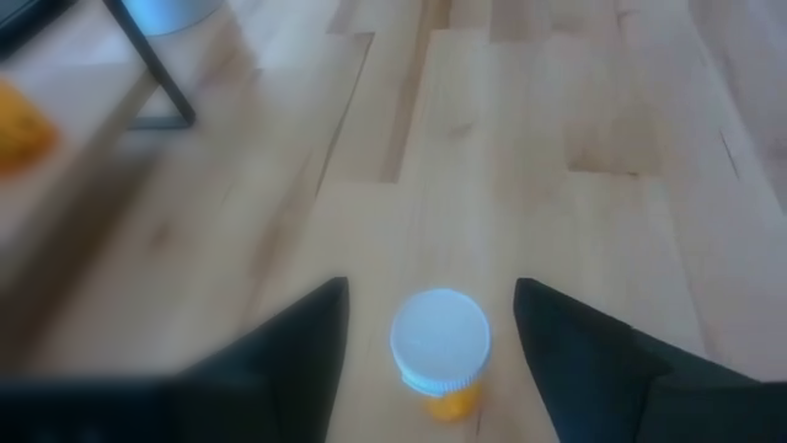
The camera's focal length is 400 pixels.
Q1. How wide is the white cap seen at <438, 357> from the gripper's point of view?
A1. around 2.6 cm

